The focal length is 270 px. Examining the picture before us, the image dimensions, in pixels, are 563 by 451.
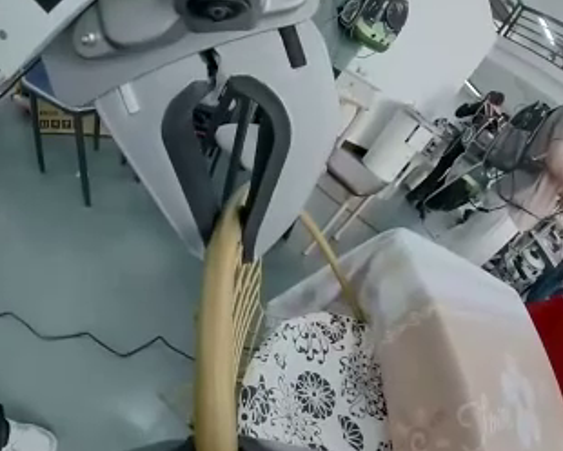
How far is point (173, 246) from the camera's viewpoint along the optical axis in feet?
3.434

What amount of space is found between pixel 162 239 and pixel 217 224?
1008 millimetres

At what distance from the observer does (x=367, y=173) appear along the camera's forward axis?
4.822ft

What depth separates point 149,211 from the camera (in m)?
1.123

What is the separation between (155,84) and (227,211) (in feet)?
0.240

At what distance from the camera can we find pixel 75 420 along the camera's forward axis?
0.451m

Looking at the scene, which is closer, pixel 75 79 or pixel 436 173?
pixel 75 79

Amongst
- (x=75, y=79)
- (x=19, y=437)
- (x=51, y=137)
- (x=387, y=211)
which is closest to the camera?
(x=75, y=79)

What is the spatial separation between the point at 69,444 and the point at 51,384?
17.6 centimetres

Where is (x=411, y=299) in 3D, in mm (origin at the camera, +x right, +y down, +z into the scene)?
(197, 100, 398)

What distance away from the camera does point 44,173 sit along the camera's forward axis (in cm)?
99.3

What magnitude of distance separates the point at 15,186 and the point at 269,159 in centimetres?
134.9

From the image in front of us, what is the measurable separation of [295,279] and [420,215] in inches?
87.41

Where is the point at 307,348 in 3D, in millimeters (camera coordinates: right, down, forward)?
(47, 189, 407)

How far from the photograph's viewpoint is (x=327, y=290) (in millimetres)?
557

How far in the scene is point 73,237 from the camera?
84.6cm

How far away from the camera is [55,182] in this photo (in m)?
0.984

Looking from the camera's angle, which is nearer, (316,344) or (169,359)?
(316,344)

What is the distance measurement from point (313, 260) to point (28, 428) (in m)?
1.354

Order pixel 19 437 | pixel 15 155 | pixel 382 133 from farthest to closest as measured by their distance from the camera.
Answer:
pixel 382 133 > pixel 15 155 > pixel 19 437

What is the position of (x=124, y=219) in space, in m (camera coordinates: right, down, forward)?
(-0.636, -0.053, 1.027)

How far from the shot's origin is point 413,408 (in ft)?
1.058

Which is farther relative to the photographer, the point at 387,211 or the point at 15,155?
the point at 387,211
